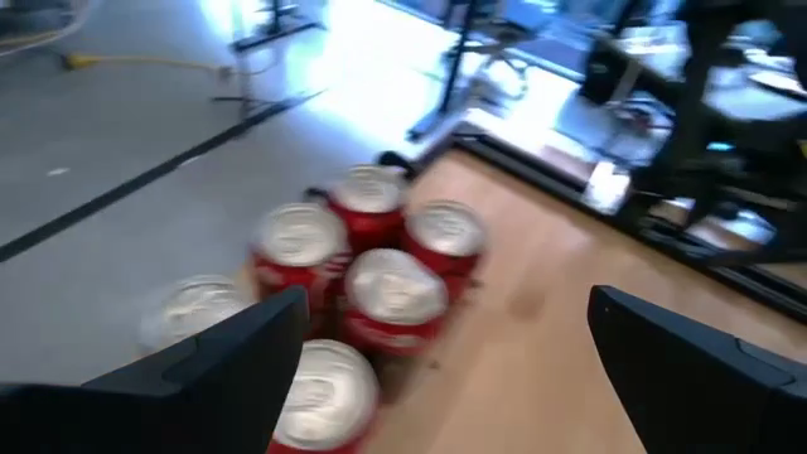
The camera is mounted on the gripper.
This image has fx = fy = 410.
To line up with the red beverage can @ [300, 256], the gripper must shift left.
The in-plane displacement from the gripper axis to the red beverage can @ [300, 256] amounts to 7.6 centimeters left and 4.5 centimeters down.
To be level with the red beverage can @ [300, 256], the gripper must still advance 13.4 centimeters.
